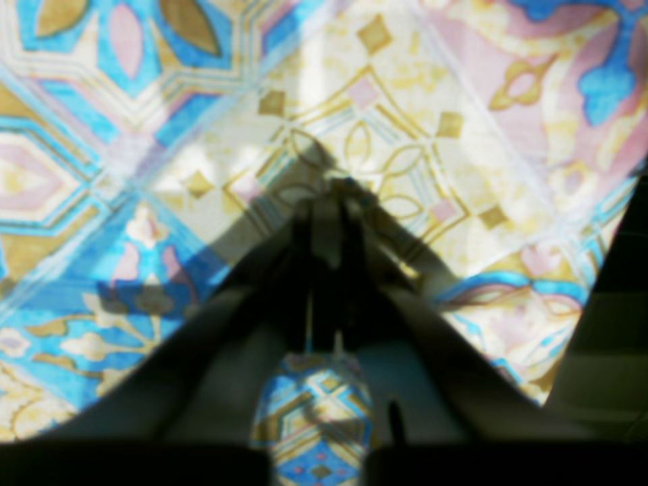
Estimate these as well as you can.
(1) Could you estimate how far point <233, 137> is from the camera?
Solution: Its depth is about 10.8 cm.
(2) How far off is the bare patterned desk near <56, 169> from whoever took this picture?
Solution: Approximately 11.1 cm.
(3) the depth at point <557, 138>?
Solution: Depth: 10.6 cm.
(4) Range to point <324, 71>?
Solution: I'd estimate 10.2 cm.
